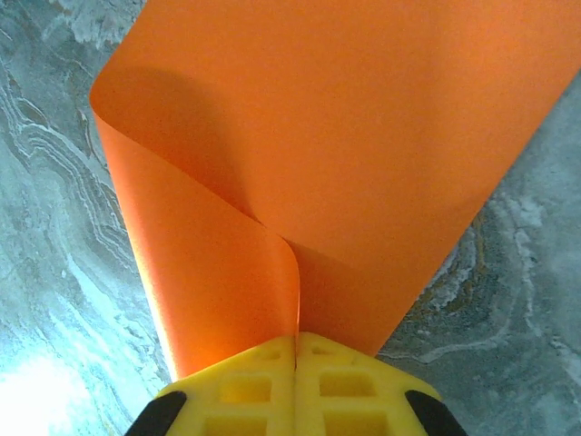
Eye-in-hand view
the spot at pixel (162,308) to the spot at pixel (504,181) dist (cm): 9
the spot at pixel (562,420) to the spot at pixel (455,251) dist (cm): 4
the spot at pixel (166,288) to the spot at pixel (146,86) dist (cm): 6
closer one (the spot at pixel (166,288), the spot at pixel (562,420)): spot at pixel (562,420)
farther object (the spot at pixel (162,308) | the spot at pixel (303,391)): spot at pixel (162,308)
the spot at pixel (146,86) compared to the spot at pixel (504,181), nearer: spot at pixel (504,181)
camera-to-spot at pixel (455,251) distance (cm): 8
